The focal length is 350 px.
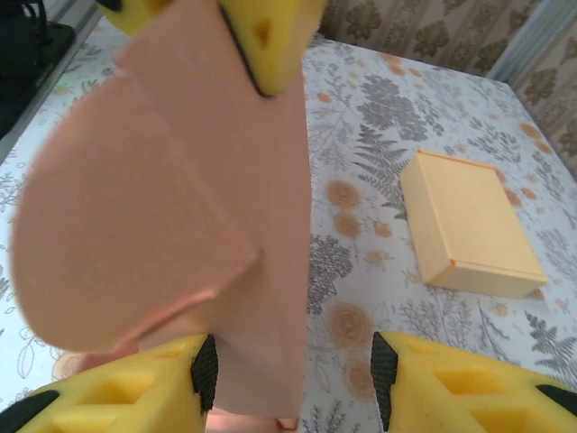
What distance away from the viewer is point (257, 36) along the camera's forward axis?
79 mm

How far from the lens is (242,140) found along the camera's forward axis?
0.237 ft

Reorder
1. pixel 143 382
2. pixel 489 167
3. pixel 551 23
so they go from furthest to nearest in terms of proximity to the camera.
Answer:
1. pixel 551 23
2. pixel 489 167
3. pixel 143 382

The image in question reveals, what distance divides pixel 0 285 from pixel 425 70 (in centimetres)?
65.8

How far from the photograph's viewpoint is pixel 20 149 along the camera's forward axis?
32.0cm

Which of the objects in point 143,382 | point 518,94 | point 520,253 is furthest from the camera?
point 518,94

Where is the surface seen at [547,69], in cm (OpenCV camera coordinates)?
(47.3, -27.0, 64.2)

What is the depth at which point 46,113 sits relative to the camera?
1.159 ft

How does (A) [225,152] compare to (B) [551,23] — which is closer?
(A) [225,152]

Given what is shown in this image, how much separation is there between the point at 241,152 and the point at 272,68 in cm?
2.7

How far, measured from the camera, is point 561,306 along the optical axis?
36.3cm

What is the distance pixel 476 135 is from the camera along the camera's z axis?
1.737ft

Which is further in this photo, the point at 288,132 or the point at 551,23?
the point at 551,23

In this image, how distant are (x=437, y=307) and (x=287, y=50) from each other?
30.5 centimetres

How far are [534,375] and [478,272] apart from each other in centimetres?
27.6

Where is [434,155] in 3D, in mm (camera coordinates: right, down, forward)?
(162, -69, 397)

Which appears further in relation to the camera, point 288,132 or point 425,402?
point 288,132

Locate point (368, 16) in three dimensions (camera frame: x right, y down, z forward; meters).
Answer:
(0.141, -0.366, 0.640)

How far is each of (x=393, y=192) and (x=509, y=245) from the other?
12.9cm

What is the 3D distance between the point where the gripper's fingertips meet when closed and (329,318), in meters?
0.208

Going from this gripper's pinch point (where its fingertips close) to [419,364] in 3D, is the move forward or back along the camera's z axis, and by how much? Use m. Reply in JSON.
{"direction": "back", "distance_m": 0.023}

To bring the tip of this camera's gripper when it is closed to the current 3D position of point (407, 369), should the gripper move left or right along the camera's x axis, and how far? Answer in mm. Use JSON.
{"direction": "right", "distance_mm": 22}

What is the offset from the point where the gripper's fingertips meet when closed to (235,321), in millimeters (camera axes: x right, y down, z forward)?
(-15, -10, -7)

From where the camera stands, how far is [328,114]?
470 mm

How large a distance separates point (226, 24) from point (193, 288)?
0.188 feet

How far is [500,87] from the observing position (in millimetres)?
660

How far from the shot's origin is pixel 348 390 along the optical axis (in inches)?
10.32
